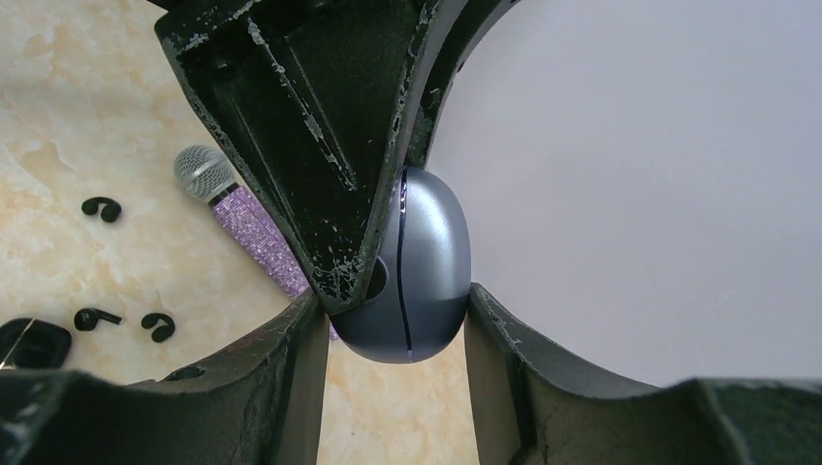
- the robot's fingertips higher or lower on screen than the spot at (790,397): Higher
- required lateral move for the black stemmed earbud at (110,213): Left
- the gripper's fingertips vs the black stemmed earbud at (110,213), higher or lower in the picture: Lower
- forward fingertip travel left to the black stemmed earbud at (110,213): 6 in
